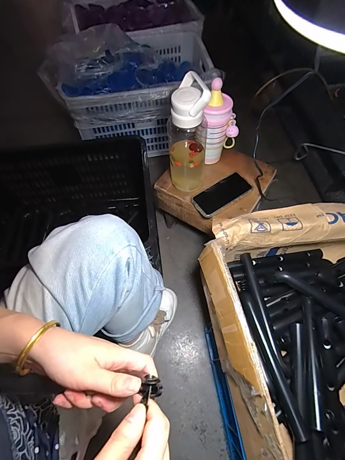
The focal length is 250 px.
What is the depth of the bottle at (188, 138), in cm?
60.4
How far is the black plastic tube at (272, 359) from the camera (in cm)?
45.5
